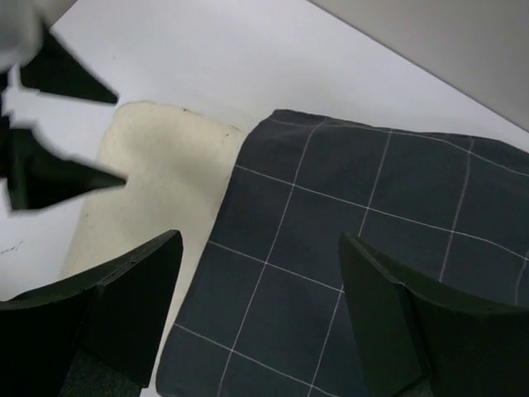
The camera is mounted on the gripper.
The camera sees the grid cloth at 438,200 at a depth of 35 centimetres.
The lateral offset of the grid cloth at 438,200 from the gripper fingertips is 19 centimetres right.
